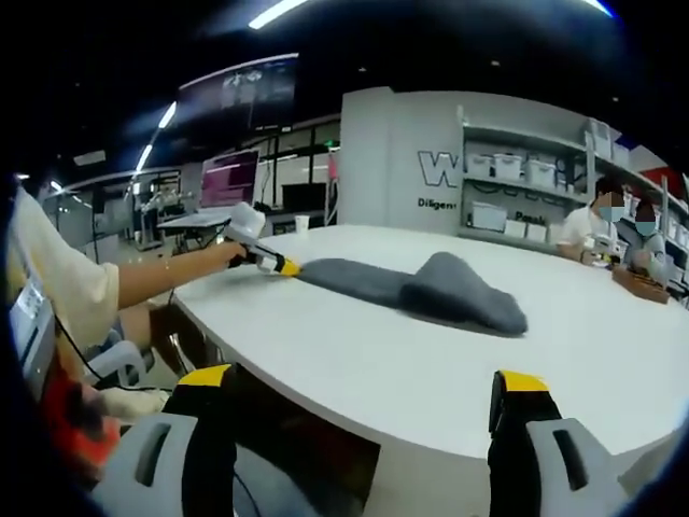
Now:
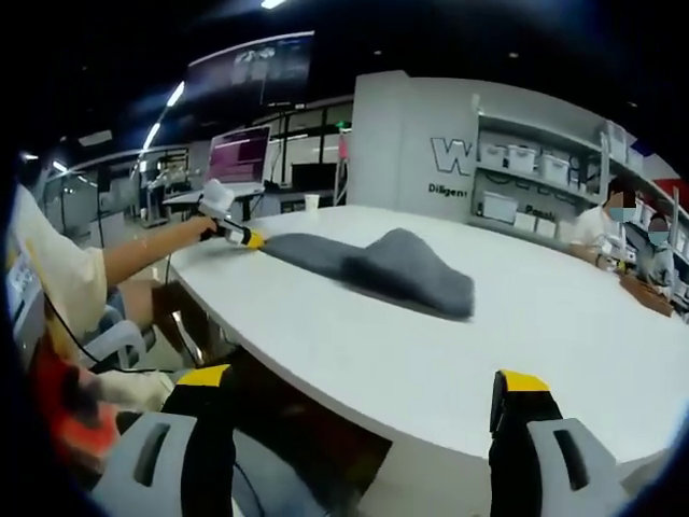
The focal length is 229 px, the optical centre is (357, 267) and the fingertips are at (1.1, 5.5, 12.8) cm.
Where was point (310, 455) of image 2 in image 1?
[309, 464]
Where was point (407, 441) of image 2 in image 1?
[401, 445]
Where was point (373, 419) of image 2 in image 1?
[371, 428]
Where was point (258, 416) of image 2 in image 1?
[258, 429]
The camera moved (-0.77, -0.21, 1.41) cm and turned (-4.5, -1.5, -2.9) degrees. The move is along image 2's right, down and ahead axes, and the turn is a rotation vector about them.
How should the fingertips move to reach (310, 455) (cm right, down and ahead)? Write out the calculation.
In image 1: (309, 464)
Lens distortion: too large to triangulate
Depth by eye ≈ 22.2 cm
Right of the camera ≈ -6.2 cm
Down from the camera ≈ 24.8 cm
Offset = (right, down, depth) - fingertips = (-6.2, 24.8, 22.2) - (1.1, 5.5, 12.8) = (-7.3, 19.3, 9.4) cm
Would the fingertips close on that exact spot? no
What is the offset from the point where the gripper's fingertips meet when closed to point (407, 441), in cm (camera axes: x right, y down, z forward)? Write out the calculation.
In image 1: (401, 445)
Lens distortion: too large to triangulate
Depth by eye ≈ 14.4 cm
Right of the camera ≈ 4.1 cm
Down from the camera ≈ 14.2 cm
Offset = (right, down, depth) - fingertips = (4.1, 14.2, 14.4) - (1.1, 5.5, 12.8) = (3.0, 8.7, 1.6) cm
Would the fingertips close on that exact spot? no
